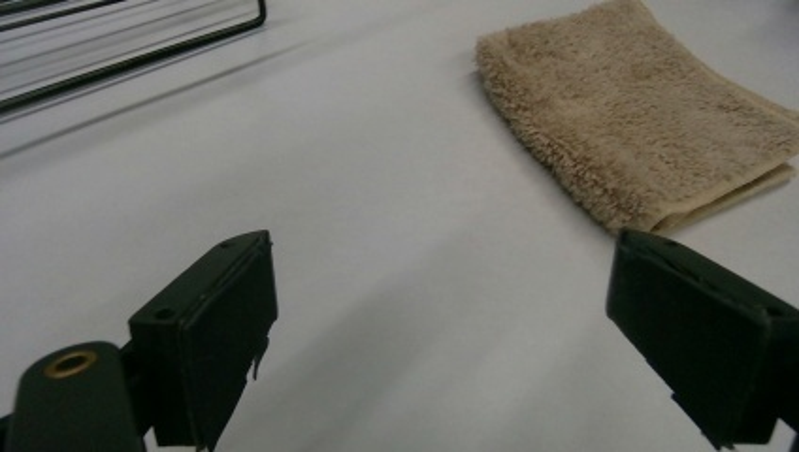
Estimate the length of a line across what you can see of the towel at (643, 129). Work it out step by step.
True size ≈ 14.0 cm
Endpoints: (503, 31), (740, 198)
Size in the image = √((740 − 503)² + (198 − 31)²) = 290 px
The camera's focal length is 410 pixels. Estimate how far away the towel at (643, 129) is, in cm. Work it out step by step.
Depth = focal length × true size ÷ size in the image = 410 × 14.0 ÷ 290 = 19.8 cm
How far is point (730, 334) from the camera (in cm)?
6.5
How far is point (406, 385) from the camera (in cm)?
13.6
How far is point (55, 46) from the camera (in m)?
0.201
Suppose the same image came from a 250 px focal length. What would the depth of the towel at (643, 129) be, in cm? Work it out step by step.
Depth = focal length × true size ÷ size in the image = 250 × 14.0 ÷ 290 = 12.1 cm
